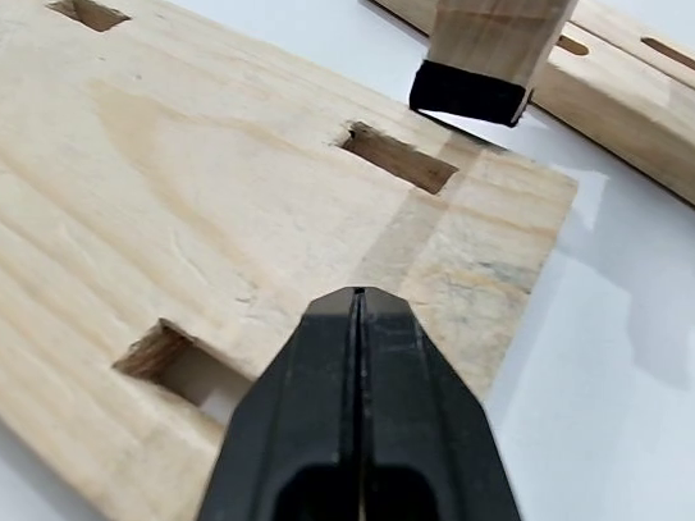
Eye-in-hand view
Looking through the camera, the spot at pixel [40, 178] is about 0.11 m away.
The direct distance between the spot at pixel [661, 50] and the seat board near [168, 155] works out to 0.23 m.
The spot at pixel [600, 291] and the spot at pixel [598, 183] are 0.05 m apart.
